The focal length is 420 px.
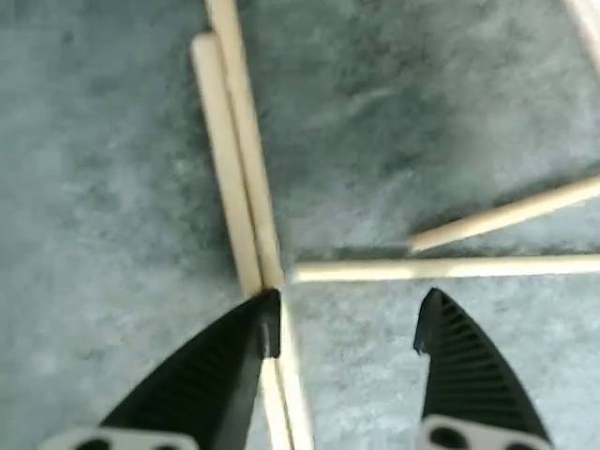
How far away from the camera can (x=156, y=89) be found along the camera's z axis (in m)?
0.11

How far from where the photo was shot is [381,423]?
169 mm

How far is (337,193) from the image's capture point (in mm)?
129

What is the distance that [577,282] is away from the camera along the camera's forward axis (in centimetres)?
14.4

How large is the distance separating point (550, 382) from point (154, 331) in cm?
14.9

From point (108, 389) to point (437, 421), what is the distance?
0.12m

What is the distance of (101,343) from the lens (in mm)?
145

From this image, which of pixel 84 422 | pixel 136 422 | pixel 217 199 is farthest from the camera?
pixel 84 422

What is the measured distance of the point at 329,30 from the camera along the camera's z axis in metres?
0.11

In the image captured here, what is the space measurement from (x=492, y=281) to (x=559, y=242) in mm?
24

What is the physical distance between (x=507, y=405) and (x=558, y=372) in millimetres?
97

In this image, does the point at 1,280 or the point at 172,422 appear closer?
the point at 172,422

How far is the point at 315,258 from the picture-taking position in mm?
137

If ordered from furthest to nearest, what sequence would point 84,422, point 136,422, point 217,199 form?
point 84,422
point 217,199
point 136,422

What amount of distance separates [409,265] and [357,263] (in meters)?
0.02

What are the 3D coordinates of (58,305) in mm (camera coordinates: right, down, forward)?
(-81, 26, 137)

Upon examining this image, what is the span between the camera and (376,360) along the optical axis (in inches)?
6.08

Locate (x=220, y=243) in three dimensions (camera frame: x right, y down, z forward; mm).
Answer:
(-28, 6, 132)

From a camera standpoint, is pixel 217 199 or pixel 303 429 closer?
pixel 217 199

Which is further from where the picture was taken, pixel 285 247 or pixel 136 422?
pixel 285 247

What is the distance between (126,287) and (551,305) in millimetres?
143

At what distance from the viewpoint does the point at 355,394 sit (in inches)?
6.35

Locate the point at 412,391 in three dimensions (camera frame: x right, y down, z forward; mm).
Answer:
(39, 63, 162)
